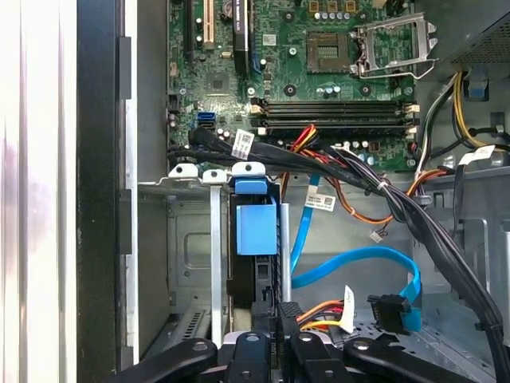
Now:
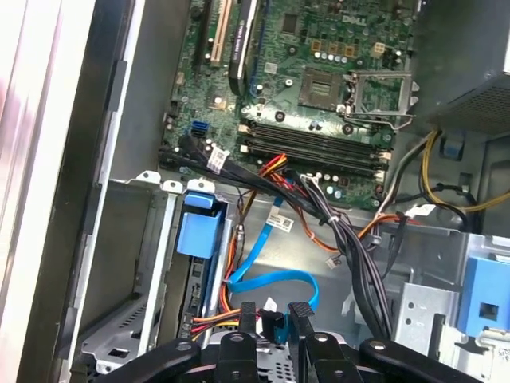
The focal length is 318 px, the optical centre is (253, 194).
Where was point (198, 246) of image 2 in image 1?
[260, 241]
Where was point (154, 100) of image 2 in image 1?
[154, 94]
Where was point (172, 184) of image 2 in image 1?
[213, 174]
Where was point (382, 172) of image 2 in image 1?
[415, 127]
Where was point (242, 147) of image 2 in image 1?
[260, 129]
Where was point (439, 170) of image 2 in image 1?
[467, 115]
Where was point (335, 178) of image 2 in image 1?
[364, 144]
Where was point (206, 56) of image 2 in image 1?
[198, 39]
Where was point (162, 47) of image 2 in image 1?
[151, 33]
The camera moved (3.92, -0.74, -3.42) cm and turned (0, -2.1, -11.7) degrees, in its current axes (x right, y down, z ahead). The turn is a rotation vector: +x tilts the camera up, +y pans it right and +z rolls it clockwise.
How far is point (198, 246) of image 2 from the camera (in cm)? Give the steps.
Match in image 1: (260, 241)
Lens distortion: small
Corrected for the turn = (260, 241) rotated by (0, 2.1, 11.7) degrees = (262, 243)
Disparity in x = 262 − 198 = 64 px
Pixels from centre = 262 − 253 = 9 px
Depth = (focal length × move right − pixels from centre × move ahead) / disparity = (318 × 3.92 − 9 × (-3.42)) / 64 = (1246.56 − (-30.78)) / 64 = 1277.34 / 64 = 20.0 cm
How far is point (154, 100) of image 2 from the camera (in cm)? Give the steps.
Match in image 1: (154, 94)
Lens distortion: small
Corrected for the turn = (154, 94) rotated by (0, 2.1, 11.7) degrees = (189, 78)
Disparity in x = 189 − 154 = 35 px
Pixels from centre = 189 − 253 = -64 px
Depth = (focal length × move right − pixels from centre × move ahead) / disparity = (318 × 3.92 − (-64) × (-3.42)) / 35 = (1246.56 − 218.88) / 35 = 1027.68 / 35 = 29.4 cm
